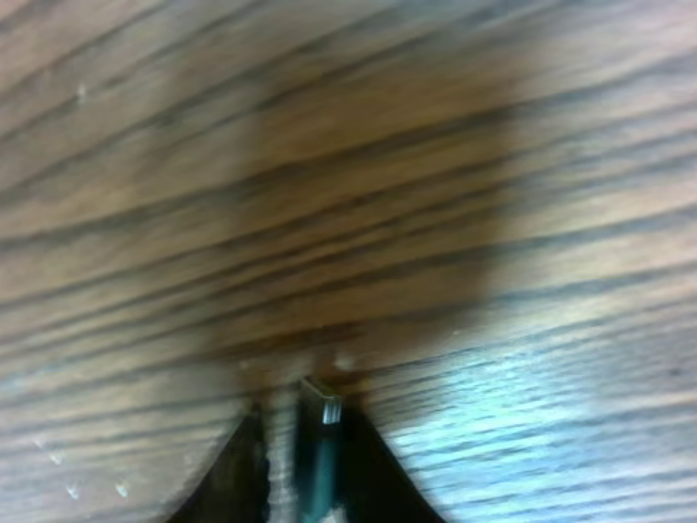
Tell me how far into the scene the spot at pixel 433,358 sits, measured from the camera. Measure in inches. Roughly 3.6 in.
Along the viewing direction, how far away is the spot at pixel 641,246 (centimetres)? Roughly 8.3 cm.
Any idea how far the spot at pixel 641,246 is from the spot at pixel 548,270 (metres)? Roughly 0.015 m.
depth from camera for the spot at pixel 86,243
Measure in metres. Roughly 0.086 m.
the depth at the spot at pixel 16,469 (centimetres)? Roughly 10.8 cm.
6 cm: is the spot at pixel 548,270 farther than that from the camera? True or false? True.
